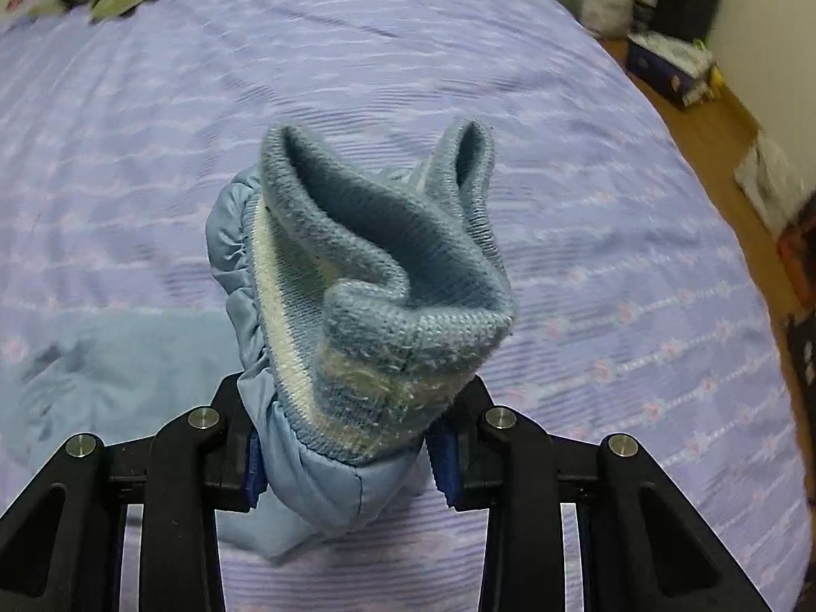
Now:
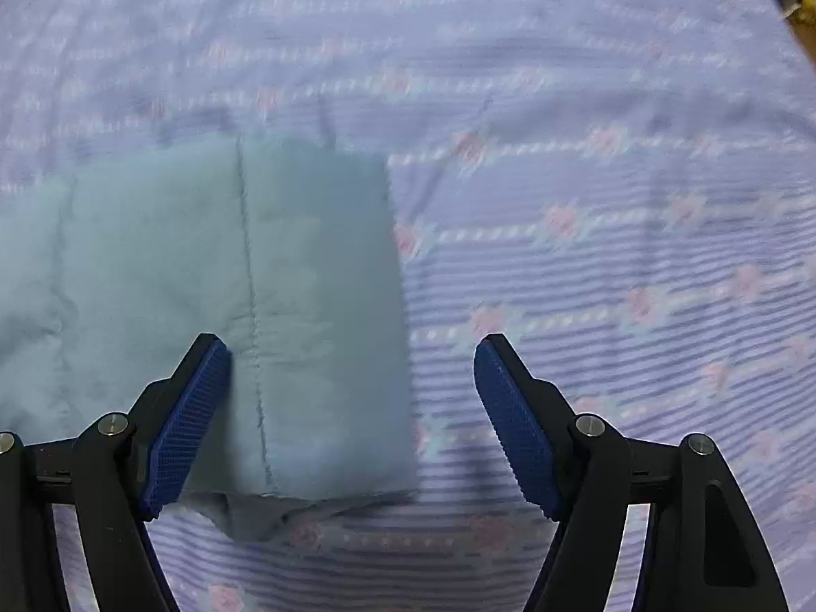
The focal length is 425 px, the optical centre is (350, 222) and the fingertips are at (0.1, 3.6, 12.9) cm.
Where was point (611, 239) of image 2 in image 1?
[499, 356]
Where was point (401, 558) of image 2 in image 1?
[373, 565]
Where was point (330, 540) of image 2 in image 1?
[326, 561]
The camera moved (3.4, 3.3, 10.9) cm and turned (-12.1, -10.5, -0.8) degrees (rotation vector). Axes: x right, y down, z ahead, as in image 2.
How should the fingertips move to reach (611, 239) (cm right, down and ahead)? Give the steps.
In image 1: (499, 356)
Lens distortion: too large to triangulate
Estimated depth ≈ 19.0 cm
Right of the camera ≈ 13.6 cm
Down from the camera ≈ 0.9 cm
From the fingertips = (right, down, depth) − fingertips = (13.6, 0.9, 19.0) − (0.1, 3.6, 12.9) = (13.5, -2.7, 6.1) cm
If I closed now, would that point be between the fingertips? no
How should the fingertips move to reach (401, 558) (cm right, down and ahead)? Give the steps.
In image 1: (373, 565)
Lens distortion: too large to triangulate
Estimated depth ≈ 14.2 cm
Right of the camera ≈ 2.2 cm
Down from the camera ≈ 14.8 cm
From the fingertips = (right, down, depth) − fingertips = (2.2, 14.8, 14.2) − (0.1, 3.6, 12.9) = (2.1, 11.2, 1.3) cm
If I closed now, would that point be between the fingertips? no
